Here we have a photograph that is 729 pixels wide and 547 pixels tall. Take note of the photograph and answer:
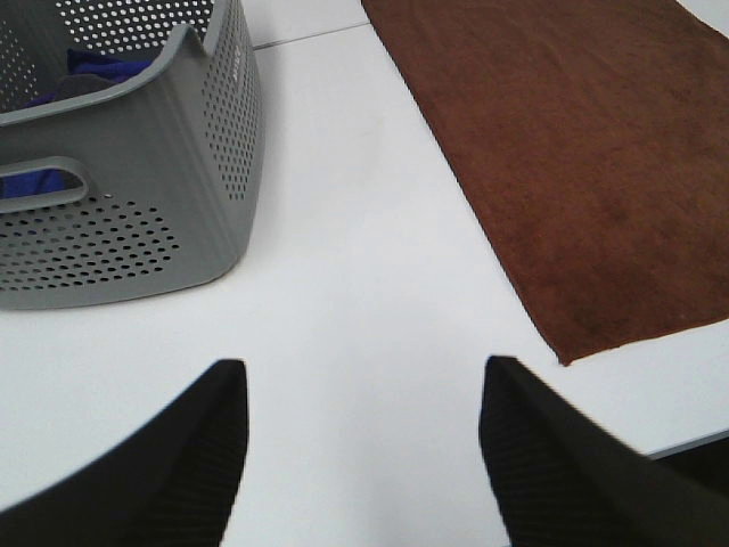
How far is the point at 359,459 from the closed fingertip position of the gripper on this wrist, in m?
0.261

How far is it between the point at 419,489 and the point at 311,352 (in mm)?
122

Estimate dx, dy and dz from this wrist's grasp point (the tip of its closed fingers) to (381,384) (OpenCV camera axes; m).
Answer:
(0.013, 0.063, 0.271)

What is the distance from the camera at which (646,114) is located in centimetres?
53.5

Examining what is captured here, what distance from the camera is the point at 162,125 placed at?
341 mm

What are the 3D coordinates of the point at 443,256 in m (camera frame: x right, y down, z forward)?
(0.066, 0.007, 0.457)

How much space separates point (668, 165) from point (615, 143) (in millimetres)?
48

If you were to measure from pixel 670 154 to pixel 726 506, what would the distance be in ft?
1.639

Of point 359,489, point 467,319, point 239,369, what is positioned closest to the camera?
point 239,369

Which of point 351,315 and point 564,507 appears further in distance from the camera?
point 351,315

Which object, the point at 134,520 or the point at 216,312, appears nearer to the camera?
the point at 134,520

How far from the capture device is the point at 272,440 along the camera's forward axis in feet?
1.231

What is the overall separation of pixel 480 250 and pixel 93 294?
1.013 ft

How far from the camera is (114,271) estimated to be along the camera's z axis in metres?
0.423

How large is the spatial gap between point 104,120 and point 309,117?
298mm

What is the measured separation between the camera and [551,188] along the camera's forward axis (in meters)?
0.489

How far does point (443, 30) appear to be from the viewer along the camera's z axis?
675 mm

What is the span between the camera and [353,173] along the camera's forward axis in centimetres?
53.2

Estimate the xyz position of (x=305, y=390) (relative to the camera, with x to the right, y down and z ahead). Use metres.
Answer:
(-0.040, 0.099, 0.395)

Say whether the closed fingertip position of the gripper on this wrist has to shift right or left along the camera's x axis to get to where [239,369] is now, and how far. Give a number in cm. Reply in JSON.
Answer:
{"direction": "left", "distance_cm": 2.4}

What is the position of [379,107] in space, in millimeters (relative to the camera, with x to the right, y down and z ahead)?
(18, -149, 593)

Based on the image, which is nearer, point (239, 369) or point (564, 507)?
point (564, 507)

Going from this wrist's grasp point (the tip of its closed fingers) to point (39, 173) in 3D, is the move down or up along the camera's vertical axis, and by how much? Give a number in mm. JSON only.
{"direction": "up", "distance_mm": 78}

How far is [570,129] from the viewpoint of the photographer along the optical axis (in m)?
0.534

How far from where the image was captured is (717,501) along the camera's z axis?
0.069 metres

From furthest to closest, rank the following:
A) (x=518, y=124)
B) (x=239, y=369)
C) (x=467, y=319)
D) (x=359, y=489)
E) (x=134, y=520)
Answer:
(x=518, y=124)
(x=467, y=319)
(x=359, y=489)
(x=239, y=369)
(x=134, y=520)

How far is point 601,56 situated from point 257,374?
1.587ft
